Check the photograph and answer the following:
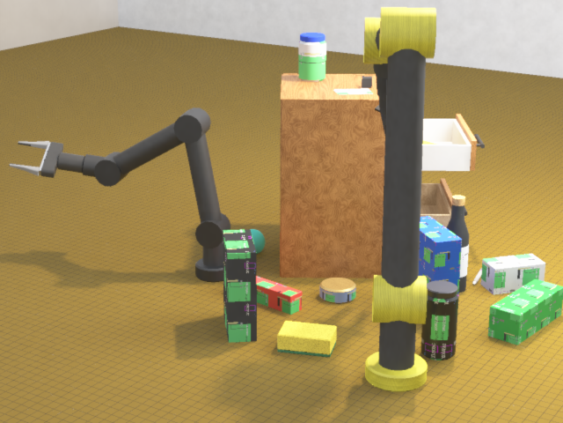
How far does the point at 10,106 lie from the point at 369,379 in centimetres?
269.6

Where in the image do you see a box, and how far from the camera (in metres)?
[239, 285], 2.294 metres

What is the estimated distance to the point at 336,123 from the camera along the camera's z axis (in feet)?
8.39

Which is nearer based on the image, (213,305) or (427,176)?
(213,305)

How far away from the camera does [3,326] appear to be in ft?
7.89

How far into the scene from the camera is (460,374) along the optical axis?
219.7cm

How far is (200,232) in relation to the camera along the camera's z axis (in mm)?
2622

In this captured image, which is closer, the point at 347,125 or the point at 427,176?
the point at 347,125

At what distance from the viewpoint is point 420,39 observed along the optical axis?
2014mm

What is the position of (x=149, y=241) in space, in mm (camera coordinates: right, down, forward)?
(-354, 79, 2926)

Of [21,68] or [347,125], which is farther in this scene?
[21,68]

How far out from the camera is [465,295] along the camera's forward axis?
101.66 inches

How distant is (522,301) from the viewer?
237.2 centimetres

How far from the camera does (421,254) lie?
2.42 m

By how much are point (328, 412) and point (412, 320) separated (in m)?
0.24

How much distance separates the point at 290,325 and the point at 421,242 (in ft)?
1.16

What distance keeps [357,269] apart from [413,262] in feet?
1.94

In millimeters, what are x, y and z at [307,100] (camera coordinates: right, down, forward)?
(61, -258, 2541)
